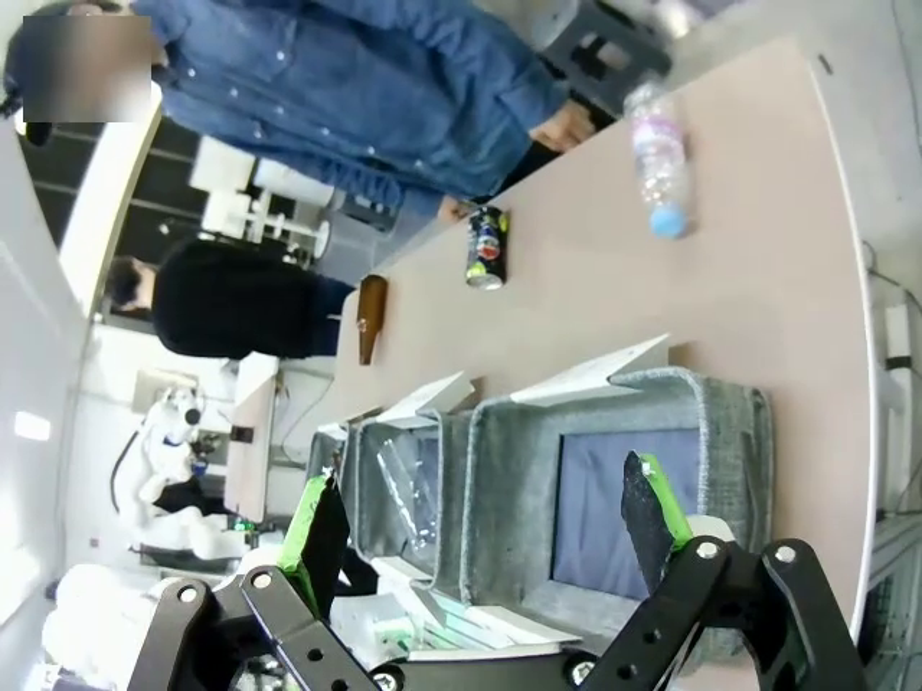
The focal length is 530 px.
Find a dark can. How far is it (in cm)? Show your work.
Position in the image: (489, 249)
Edges: (486, 290), (489, 206)
Apparent span = √((489 - 486)² + (290 - 206)²) = 84 px
True span ≈ 12.0 cm
Depth = focal length × true span / apparent span = 530 × 12.0 / 84 = 75.7 cm
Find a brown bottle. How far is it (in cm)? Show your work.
Position in the image: (370, 321)
Edges: (363, 365), (374, 275)
Apparent span = √((374 - 363)² + (365 - 275)²) = 91 px
True span ≈ 19.3 cm
Depth = focal length × true span / apparent span = 530 × 19.3 / 91 = 112.4 cm
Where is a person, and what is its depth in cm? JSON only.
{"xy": [362, 87], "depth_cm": 64.5}
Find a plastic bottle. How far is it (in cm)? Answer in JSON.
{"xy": [656, 160], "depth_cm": 46.2}
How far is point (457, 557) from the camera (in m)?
0.574
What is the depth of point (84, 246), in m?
4.388
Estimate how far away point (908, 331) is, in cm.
81.5
